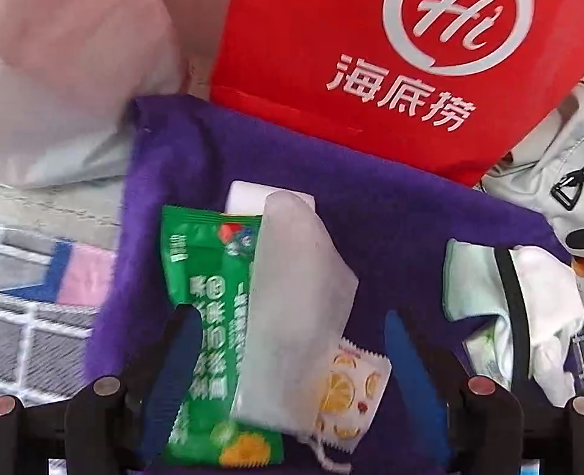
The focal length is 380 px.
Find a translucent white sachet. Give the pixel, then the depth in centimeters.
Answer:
(293, 300), 18.7 centimeters

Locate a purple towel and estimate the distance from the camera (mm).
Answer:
(391, 220), 269 mm

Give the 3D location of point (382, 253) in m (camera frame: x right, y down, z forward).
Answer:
(0.063, 0.012, 0.256)

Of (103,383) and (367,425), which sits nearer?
(103,383)

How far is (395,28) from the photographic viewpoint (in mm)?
167

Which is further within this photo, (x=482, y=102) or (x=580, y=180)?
(x=580, y=180)

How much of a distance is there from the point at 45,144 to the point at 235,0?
12.2 cm

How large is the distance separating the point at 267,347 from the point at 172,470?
7.1 cm

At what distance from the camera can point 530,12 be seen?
5.63 inches

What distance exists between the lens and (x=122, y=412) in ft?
0.229

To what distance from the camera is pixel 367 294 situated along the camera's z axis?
0.785ft

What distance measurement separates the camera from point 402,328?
102 mm

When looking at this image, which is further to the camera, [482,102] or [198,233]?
[482,102]

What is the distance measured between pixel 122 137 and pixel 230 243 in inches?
3.40

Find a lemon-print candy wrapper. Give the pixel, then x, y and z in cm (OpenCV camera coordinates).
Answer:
[349,391], at (3.3, 8.9, 20.1)

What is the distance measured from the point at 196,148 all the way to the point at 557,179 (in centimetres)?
30.4

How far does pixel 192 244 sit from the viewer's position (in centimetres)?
17.8

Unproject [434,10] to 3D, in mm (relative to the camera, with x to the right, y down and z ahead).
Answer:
(72, -113, 153)

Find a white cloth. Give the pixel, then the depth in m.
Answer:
[544, 300], 0.217 m

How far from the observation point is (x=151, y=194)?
0.183m

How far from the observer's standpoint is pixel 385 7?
0.156 meters

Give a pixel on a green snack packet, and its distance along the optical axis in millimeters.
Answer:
(201, 282), 172 millimeters
